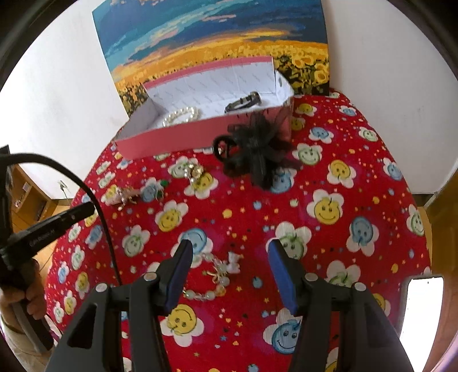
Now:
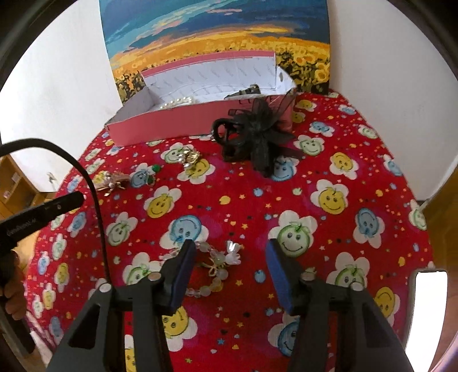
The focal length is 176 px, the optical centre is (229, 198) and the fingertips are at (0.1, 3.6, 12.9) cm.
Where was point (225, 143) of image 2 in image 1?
[226, 160]
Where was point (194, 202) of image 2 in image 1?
[200, 216]
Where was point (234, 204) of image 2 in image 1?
[235, 217]
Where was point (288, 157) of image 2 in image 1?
[286, 168]
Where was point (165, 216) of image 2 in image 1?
[175, 229]
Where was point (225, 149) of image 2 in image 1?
[225, 165]
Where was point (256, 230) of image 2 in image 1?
[255, 241]
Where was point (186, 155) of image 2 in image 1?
[191, 170]
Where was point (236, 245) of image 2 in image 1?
[236, 255]
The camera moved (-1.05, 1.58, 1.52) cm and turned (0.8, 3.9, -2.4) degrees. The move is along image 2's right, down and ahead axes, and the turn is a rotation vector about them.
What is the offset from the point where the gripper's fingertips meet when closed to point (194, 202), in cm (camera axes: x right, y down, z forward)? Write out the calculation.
In image 1: (200, 216)
Lens distortion: small
Corrected for the turn = (200, 216) rotated by (-0.8, -3.9, 2.4) degrees = (187, 217)
Disparity in y = 217 - 202 = 15 px
Pixels from centre = 217 - 198 = 19 px
Depth = (focal length * move down - pixels from centre * move ahead) / disparity = (176 * 1.58 - 19 * 1.52) / 15 = (278.08 - 28.88) / 15 = 249.2 / 15 = 16.6 cm
Right of the camera = (x - centre x) * depth / focal length = (194 - 229) * 16.6 / 176 = -3.3 cm
Down from the camera = (y - centre y) * depth / focal length = (202 - 198) * 16.6 / 176 = 0.4 cm
From the fingertips = (right, down, depth) - fingertips = (-3.3, 0.4, 16.6) - (0.1, 3.6, 12.9) = (-3.4, -3.2, 3.7) cm
Would closing now pinch that exact spot? no
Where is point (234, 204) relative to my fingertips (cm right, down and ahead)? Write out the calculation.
In image 1: (235, 217)
Lens distortion: small
Corrected for the turn = (235, 217) rotated by (-0.8, -3.9, 2.4) degrees = (222, 219)
Disparity in y = 219 - 204 = 15 px
Pixels from centre = 219 - 198 = 21 px
Depth = (focal length * move down - pixels from centre * move ahead) / disparity = (176 * 1.58 - 21 * 1.52) / 15 = (278.08 - 31.92) / 15 = 246.16 / 15 = 16.4 cm
Right of the camera = (x - centre x) * depth / focal length = (234 - 229) * 16.4 / 176 = 0.5 cm
Down from the camera = (y - centre y) * depth / focal length = (204 - 198) * 16.4 / 176 = 0.6 cm
From the fingertips = (right, down, depth) - fingertips = (0.5, 0.6, 16.4) - (0.1, 3.6, 12.9) = (0.4, -3.0, 3.5) cm
Would closing now pinch that exact spot? no
